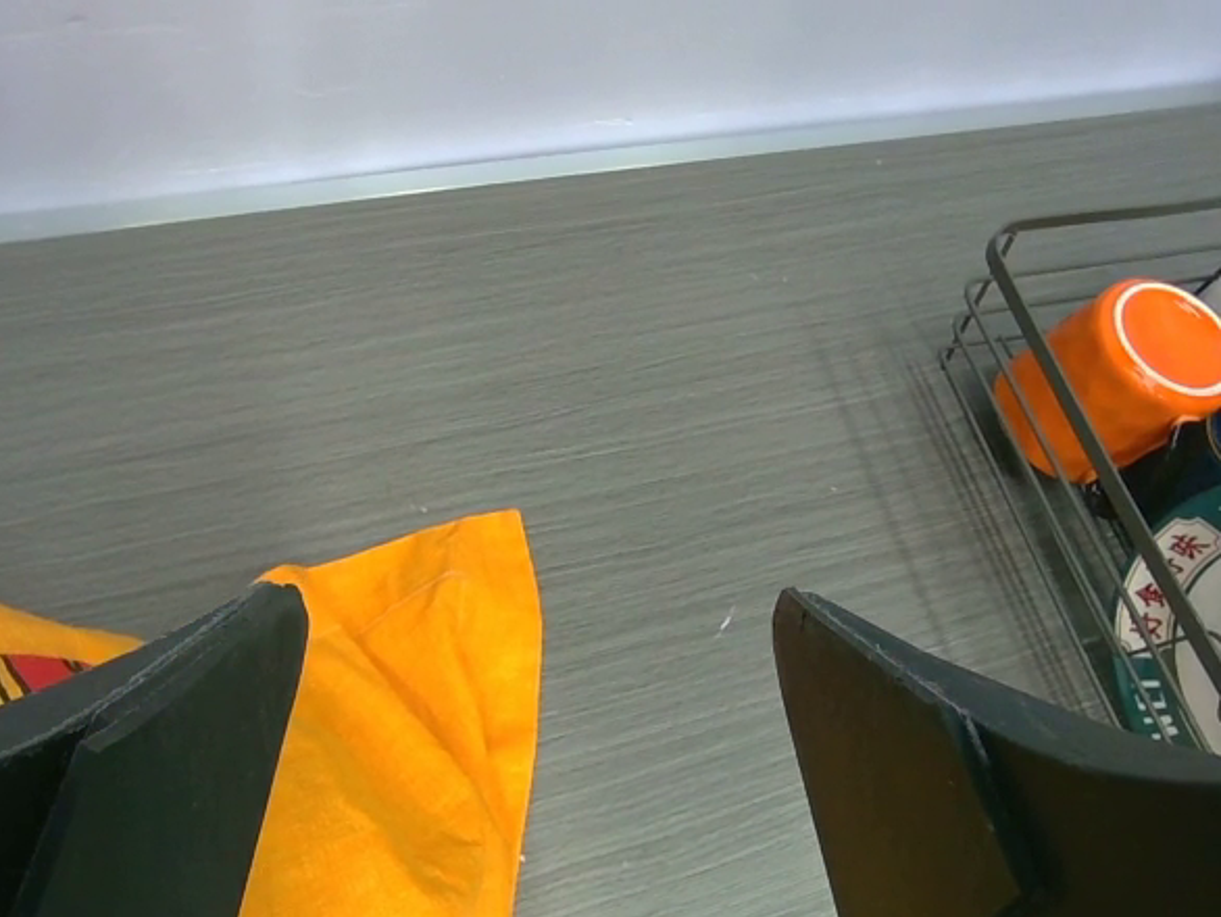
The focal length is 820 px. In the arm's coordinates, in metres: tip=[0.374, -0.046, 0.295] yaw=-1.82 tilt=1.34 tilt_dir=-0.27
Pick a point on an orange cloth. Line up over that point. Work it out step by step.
Orange cloth: at (380, 890)
Going straight down, the gripper lands at: (494, 790)
Gap right in the picture ~ -0.041 m
Gap up in the picture ~ -0.045 m
Picture right, in the arm's axes = (cos(yaw), sin(yaw)) = (cos(-1.82), sin(-1.82)) = (-0.247, -0.969)
Picture up, in the arm's axes = (-sin(yaw), cos(yaw)) = (0.969, -0.247)
Move = gap right * picture right + gap up * picture up = -0.041 * (-0.247, -0.969) + (-0.045) * (0.969, -0.247) = (-0.033, 0.051) m
Target = tip + move = (0.374, -0.046) + (-0.033, 0.051) = (0.341, 0.005) m
Distance to move = sqrt((-0.033)**2 + 0.051**2) = 0.061 m
Already lined up (within 0.02 m)? 0.061 >= 0.02, so no
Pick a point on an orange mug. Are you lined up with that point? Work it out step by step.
Orange mug: at (1140, 349)
Going straight down, the gripper lands at: (494, 790)
Gap right in the picture ~ 0.321 m
Gap up in the picture ~ 0.201 m
Picture right, in the arm's axes = (cos(yaw), sin(yaw)) = (cos(-1.82), sin(-1.82)) = (-0.247, -0.969)
Picture up, in the arm's axes = (-sin(yaw), cos(yaw)) = (0.969, -0.247)
Move = gap right * picture right + gap up * picture up = 0.321 * (-0.247, -0.969) + 0.201 * (0.969, -0.247) = (0.115, -0.361) m
Target = tip + move = (0.374, -0.046) + (0.115, -0.361) = (0.489, -0.407) m
Distance to move = sqrt(0.115**2 + (-0.361)**2) = 0.379 m
Lined up (within 0.02 m)? 0.379 >= 0.02, so no
